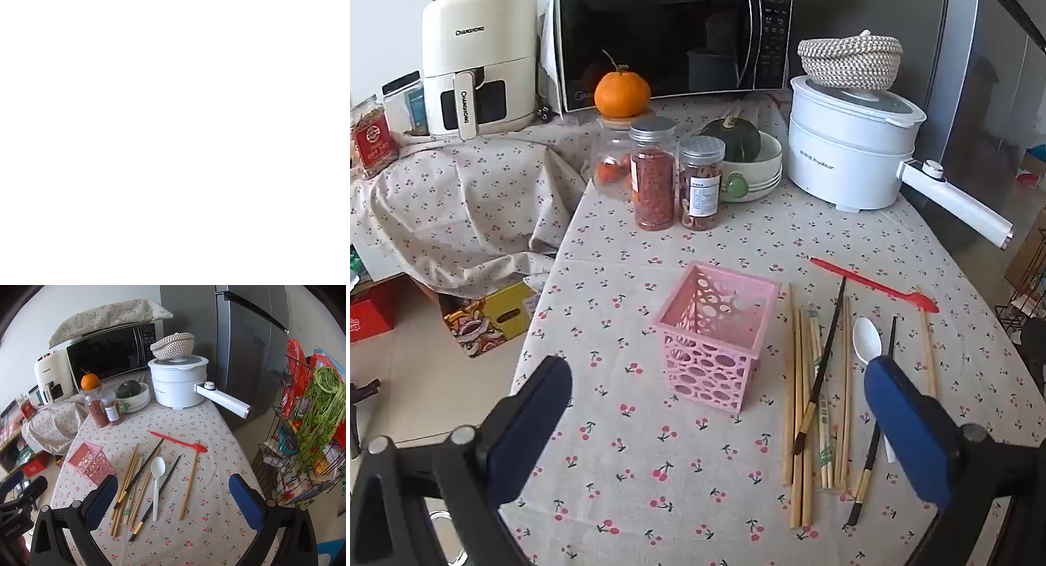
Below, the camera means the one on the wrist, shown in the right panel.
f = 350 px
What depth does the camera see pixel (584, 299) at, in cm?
38.4 cm

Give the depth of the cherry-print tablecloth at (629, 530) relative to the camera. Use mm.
214 mm

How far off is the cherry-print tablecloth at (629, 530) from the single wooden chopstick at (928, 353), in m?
0.345 m

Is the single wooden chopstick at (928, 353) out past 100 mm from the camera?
yes

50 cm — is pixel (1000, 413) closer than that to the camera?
yes

